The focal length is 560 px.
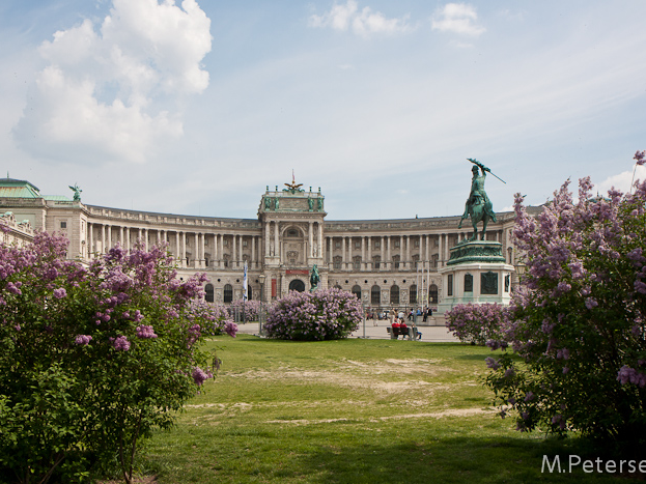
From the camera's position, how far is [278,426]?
11.6 m

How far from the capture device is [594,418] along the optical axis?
7705 millimetres

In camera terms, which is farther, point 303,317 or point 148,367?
point 303,317

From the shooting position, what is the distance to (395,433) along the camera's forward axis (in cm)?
1082

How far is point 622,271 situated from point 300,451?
5.73 metres

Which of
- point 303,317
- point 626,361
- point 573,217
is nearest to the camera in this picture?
point 626,361

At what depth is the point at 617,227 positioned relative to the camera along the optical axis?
25.3 ft

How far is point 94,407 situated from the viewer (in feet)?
22.4

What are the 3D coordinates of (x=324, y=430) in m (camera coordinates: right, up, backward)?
(0.02, -3.75, -11.07)

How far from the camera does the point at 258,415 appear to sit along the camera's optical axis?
42.5 ft

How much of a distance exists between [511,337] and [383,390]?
8200 millimetres

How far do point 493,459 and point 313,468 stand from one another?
288 centimetres

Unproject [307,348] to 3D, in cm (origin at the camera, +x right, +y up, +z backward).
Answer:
(-84, -572, -2982)

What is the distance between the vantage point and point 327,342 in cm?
3383

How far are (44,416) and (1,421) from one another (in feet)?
1.42

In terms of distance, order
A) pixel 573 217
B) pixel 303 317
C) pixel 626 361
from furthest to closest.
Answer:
pixel 303 317 > pixel 573 217 > pixel 626 361

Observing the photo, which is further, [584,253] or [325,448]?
[325,448]

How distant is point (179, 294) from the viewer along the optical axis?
8.05m

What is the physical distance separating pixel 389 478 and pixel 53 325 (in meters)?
5.10

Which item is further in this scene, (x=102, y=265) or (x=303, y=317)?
(x=303, y=317)

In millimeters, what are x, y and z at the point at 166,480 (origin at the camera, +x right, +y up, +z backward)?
(-2311, -3520, -8170)

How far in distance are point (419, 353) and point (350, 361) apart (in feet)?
13.4

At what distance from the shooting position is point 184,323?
757 centimetres
